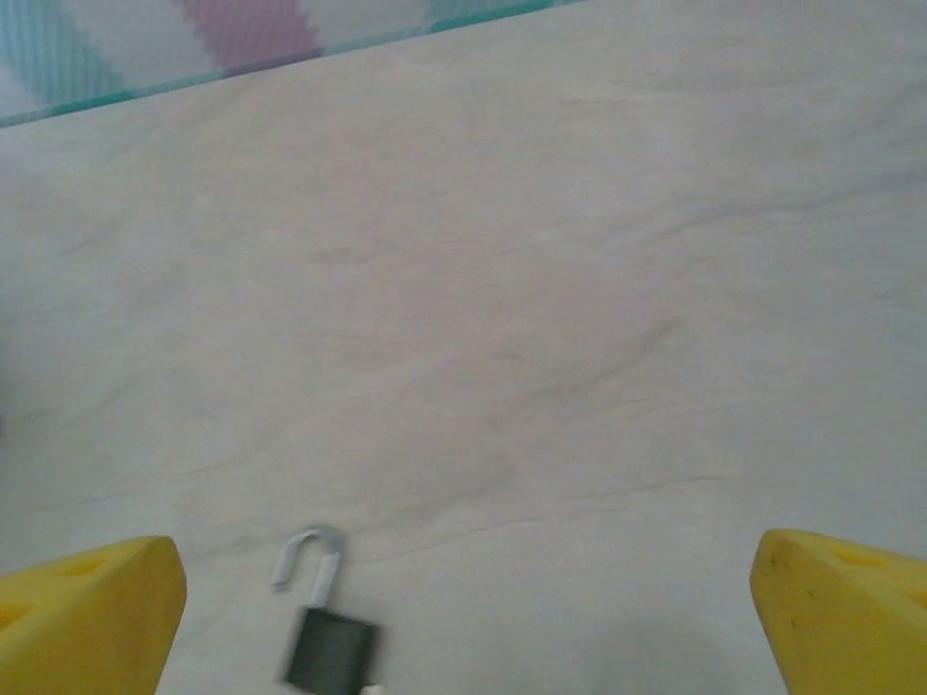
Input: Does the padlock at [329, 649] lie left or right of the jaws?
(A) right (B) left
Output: B
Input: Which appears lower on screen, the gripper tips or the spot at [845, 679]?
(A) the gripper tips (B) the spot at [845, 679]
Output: B
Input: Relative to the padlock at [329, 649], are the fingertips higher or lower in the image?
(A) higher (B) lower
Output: A
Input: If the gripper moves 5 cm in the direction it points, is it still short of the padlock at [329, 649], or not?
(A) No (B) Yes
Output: B
